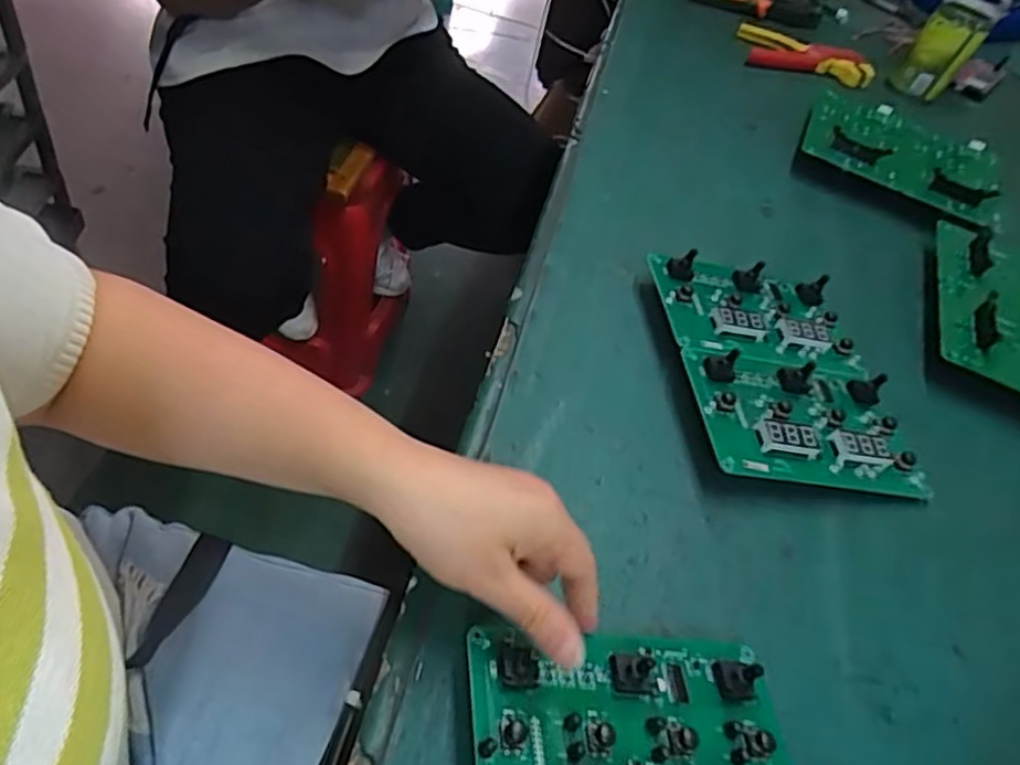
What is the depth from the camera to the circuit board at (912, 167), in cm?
75.7
